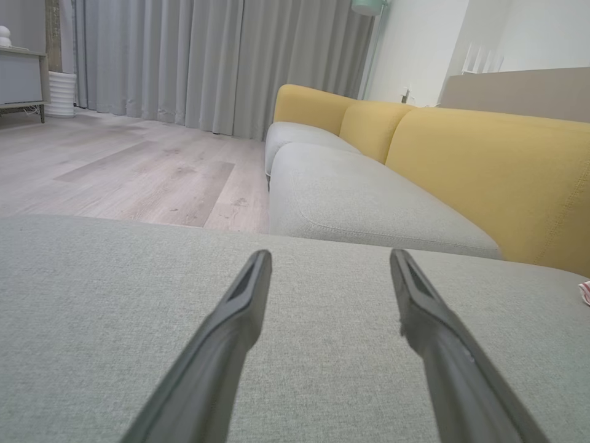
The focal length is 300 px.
Need depth of the spot at x=421, y=296 from the camera. In metres, please. -> 0.08 m
distance from camera to the spot at x=217, y=208 (metres)? -> 1.46 m
I need to know which of the spot at x=377, y=132 and the spot at x=8, y=187 is farther from the camera. -> The spot at x=377, y=132
Please tell me the depth of the spot at x=469, y=135 as seen from the camera. In metres, please. -> 0.98 m
Work out how far the spot at x=221, y=141 is from the camera's viewpoint. In metres, please. -> 3.05 m
